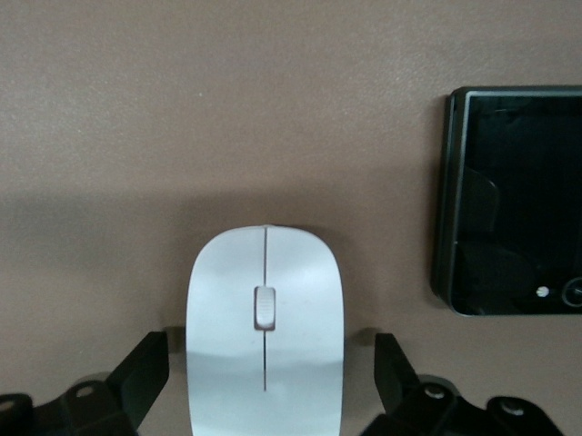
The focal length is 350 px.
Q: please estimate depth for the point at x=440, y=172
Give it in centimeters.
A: 13.3 cm
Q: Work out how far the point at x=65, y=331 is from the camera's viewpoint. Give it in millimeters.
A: 145 mm
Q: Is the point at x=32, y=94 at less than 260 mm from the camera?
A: yes
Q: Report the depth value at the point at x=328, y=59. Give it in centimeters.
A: 12.7 cm
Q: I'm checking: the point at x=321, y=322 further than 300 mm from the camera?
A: no
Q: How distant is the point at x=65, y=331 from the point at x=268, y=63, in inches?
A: 5.3 in
